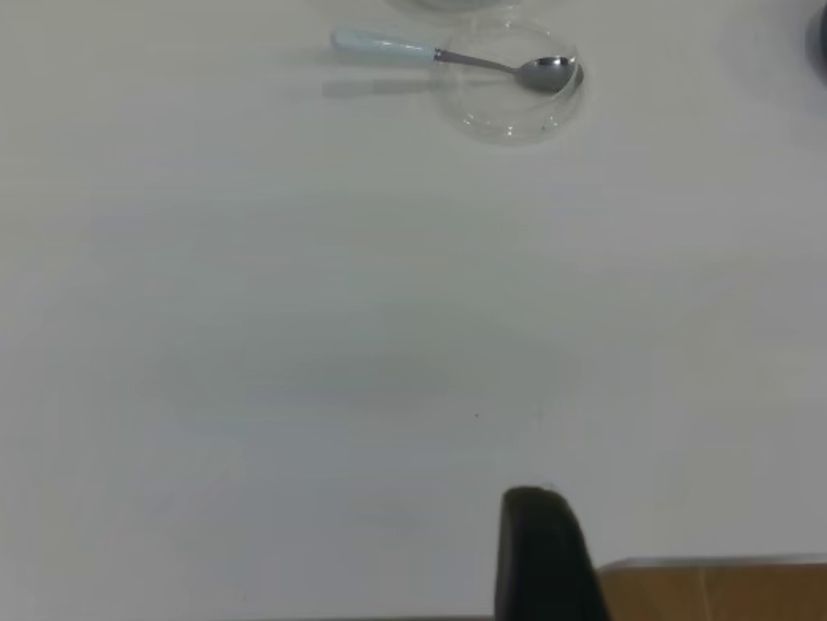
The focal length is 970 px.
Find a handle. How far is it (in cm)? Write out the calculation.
Position in the image: (353, 40)
Edges: (330, 36), (433, 55)
Span in pixels = sqrt((433 - 330)**2 + (55 - 36)**2) = 105 px
Physical span ~ 6.3 cm
Depth = focal length * physical span / span in pixels = 970 * 6.3 / 105 = 58.2 cm
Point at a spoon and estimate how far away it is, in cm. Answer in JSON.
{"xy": [543, 75], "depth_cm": 57.9}
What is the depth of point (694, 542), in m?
0.47
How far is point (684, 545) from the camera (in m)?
0.47
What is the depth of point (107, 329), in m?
0.52
